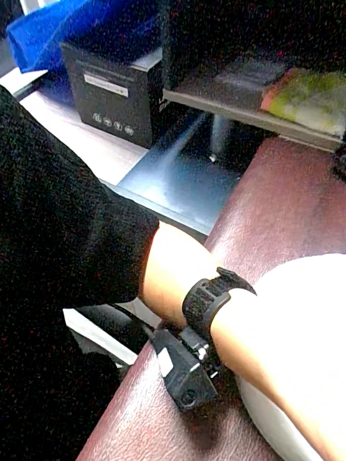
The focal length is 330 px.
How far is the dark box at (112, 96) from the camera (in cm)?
69.1
